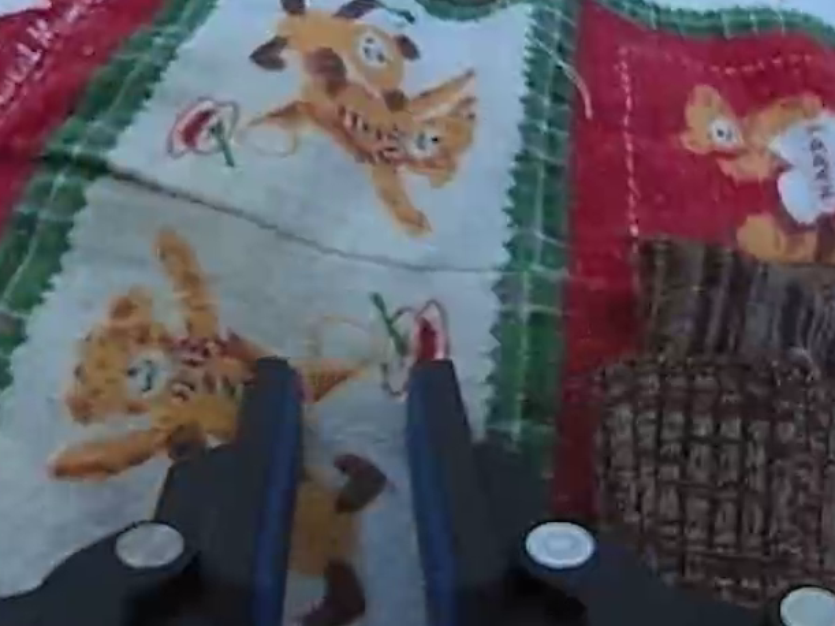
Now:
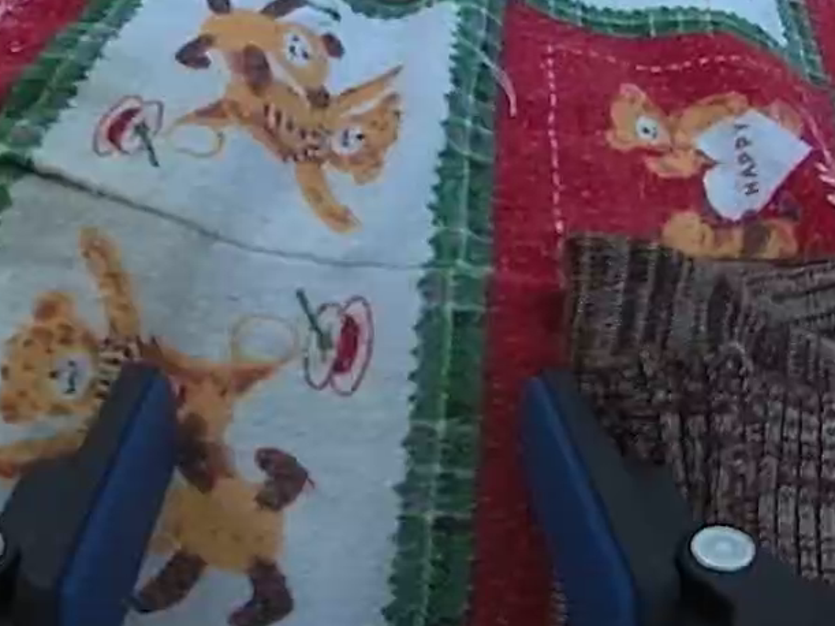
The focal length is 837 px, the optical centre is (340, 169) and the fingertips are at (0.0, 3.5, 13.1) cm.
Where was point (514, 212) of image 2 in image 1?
[589, 216]
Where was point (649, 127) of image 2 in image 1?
[724, 130]
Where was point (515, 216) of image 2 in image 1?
[590, 220]
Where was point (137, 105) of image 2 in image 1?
[212, 107]
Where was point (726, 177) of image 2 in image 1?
[800, 180]
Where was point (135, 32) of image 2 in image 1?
[210, 34]
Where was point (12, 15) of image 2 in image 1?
[85, 17]
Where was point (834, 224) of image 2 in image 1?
out of view
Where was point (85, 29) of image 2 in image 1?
[159, 31]
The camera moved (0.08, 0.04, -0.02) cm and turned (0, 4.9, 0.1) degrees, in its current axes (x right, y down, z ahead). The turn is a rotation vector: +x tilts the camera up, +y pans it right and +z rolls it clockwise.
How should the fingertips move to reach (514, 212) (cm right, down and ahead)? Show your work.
Match in image 1: (589, 216)
Lens distortion: small
Without the rotation = (589, 216) rotated by (0, -4.9, -0.1) degrees = (513, 215)
Disparity in y = 215 - 212 = 3 px, too small to triangulate
Estimated depth ~ 14.0 cm
Right of the camera = (x - centre x) * depth / focal length = (514 - 340) * 14.0 / 837 = 2.9 cm
Down from the camera = (y - centre y) * depth / focal length = (212 - 169) * 14.0 / 837 = 0.7 cm
From the fingertips = (right, down, depth) - fingertips = (2.9, 0.7, 14.0) - (0.0, 3.5, 13.1) = (2.9, -2.8, 0.9) cm
If I closed now, would that point be between the fingertips? no
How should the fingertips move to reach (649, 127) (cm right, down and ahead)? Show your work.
Match in image 1: (724, 130)
Lens distortion: too large to triangulate
Estimated depth ~ 16.1 cm
Right of the camera ~ 6.3 cm
Down from the camera ~ -0.8 cm
From the fingertips = (right, down, depth) - fingertips = (6.3, -0.8, 16.1) - (0.0, 3.5, 13.1) = (6.3, -4.3, 3.0) cm
If I closed now, would that point be between the fingertips? no
